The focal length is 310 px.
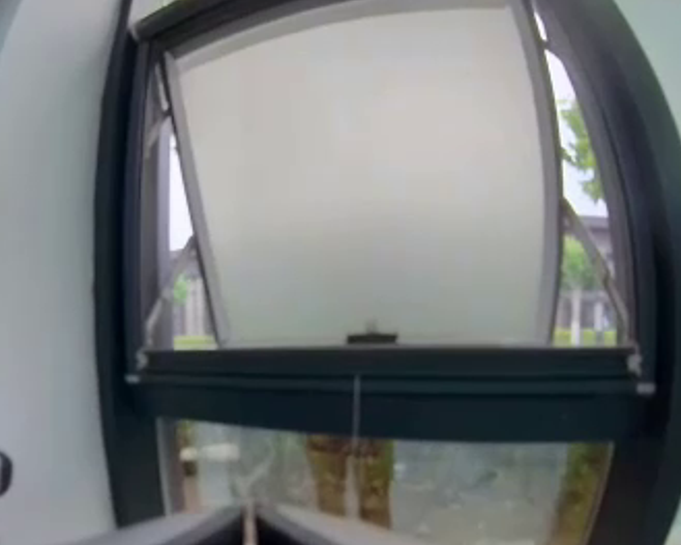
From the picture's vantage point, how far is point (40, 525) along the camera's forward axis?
0.745ft

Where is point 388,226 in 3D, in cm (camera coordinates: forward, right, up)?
(71.6, 10.3, 9.9)

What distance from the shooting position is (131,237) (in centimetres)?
50.4

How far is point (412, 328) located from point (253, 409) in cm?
43.8

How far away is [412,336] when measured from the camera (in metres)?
0.73

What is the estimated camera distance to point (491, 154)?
26.34 inches

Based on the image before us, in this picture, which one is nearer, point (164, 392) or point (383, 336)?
point (164, 392)

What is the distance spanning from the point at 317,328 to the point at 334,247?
20.0cm

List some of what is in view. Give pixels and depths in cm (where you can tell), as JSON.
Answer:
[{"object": "thin cord", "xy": [357, 421]}, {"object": "pale covering", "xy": [363, 177], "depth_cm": 70.6}, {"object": "small dark handle", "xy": [373, 336], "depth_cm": 72.2}]

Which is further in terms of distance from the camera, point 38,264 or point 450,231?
point 450,231

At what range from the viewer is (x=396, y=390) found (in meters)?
0.40

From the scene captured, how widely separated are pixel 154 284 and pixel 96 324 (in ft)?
0.53

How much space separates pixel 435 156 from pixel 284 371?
53.9cm

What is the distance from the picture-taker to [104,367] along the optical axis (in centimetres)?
43.6

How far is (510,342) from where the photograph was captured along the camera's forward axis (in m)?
0.71

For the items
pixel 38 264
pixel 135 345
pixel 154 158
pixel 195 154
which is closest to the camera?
pixel 38 264

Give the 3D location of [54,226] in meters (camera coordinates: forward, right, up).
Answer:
(0.399, -0.467, 0.110)

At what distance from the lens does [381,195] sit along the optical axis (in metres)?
0.71
